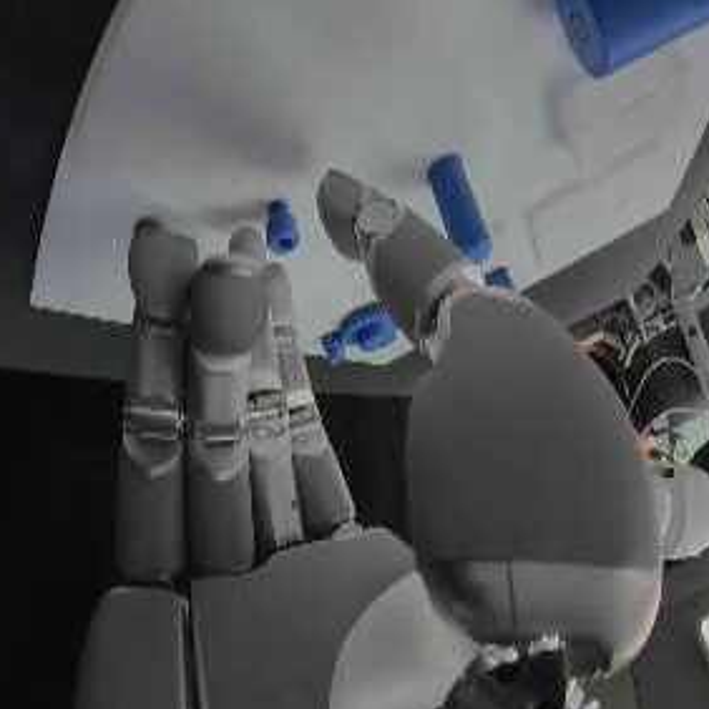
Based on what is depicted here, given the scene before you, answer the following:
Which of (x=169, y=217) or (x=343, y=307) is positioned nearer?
(x=169, y=217)

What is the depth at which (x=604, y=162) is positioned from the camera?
170 millimetres

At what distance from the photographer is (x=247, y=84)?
9.0 cm

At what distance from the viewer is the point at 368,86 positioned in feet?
0.336

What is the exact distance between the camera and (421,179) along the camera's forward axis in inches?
5.86

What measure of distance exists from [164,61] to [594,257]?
0.431 meters

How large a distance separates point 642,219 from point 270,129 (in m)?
0.378

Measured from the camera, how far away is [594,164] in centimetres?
17.2

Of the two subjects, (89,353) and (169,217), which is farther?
(89,353)

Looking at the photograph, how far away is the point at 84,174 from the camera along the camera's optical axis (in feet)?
0.316

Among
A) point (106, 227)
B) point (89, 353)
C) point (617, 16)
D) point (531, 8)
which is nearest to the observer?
point (617, 16)

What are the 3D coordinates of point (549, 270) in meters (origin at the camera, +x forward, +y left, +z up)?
(0.325, -0.212, 0.072)

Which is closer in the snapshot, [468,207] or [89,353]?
[468,207]

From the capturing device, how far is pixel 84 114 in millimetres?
79

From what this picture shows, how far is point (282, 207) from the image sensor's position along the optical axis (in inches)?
5.19

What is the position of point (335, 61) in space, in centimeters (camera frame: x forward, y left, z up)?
(9.2, 0.6, 7.5)

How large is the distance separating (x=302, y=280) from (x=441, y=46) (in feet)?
0.464

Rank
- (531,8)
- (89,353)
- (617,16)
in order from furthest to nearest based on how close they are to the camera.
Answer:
(89,353) → (531,8) → (617,16)

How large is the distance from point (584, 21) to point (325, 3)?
0.083 metres

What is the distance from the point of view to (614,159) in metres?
0.168

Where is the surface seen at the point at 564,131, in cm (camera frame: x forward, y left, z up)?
(14.6, -11.4, 9.6)

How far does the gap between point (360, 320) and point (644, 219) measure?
12.80 inches

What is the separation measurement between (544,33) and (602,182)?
0.128 meters
